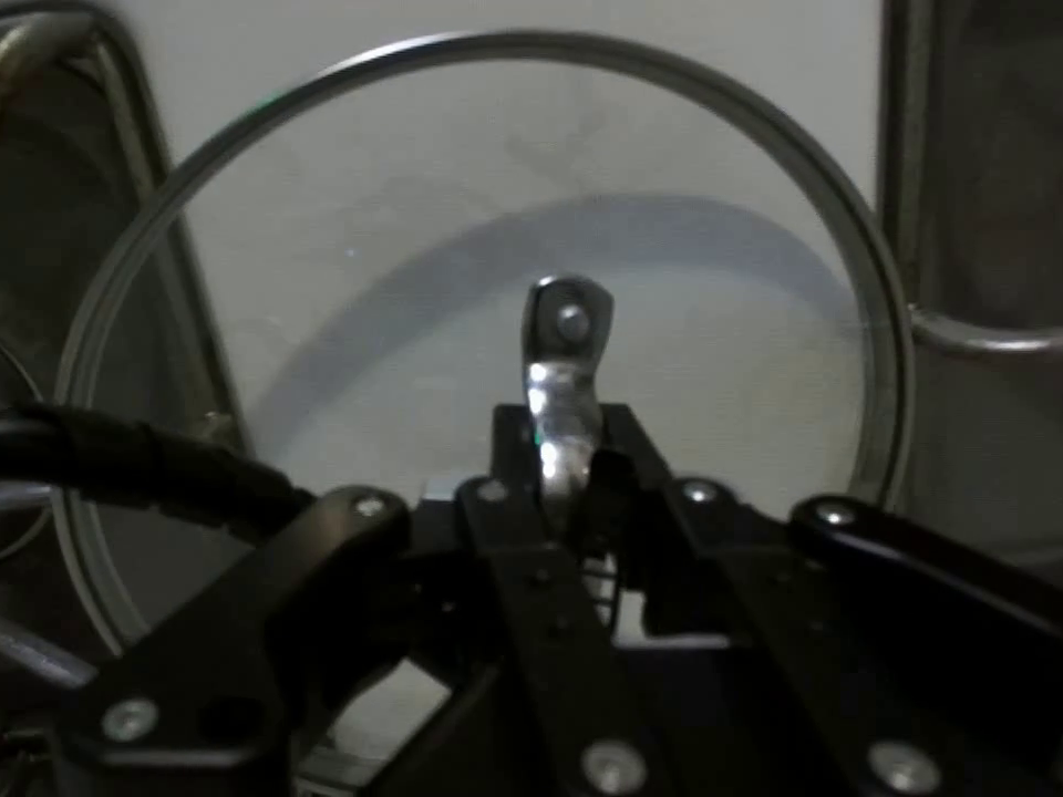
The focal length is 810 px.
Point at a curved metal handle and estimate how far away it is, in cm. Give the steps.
Location: (570, 302)
Edge pixels: (526, 400), (599, 406)
Apparent size = √((599 - 526)² + (406 - 400)²) = 73 px
Physical size ≈ 1.4 cm
Depth = focal length × physical size / apparent size = 810 × 1.4 / 73 = 15.5 cm
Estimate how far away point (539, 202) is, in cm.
20.1
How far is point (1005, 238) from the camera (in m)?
0.211
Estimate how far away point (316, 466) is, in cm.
23.2
